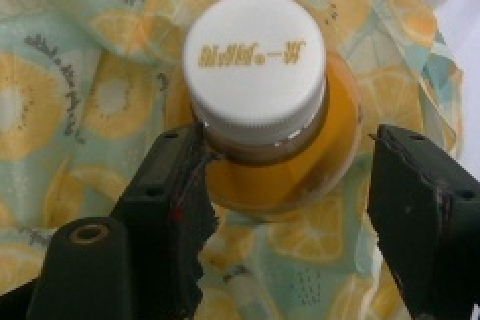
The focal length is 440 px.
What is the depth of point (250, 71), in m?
0.089
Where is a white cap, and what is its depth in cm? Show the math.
Position in the image: (254, 47)
Edges: (185, 68), (325, 68)
Span in pixels = 325 - 185 = 140 px
Actual span ≈ 2.8 cm
Depth = focal length * actual span / span in pixels = 440 * 2.8 / 140 = 8.8 cm
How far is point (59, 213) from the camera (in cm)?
22.6
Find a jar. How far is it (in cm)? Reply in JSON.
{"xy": [262, 84], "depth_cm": 8.9}
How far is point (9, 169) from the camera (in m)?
0.202
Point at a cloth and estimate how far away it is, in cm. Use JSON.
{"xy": [33, 3], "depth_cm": 19.2}
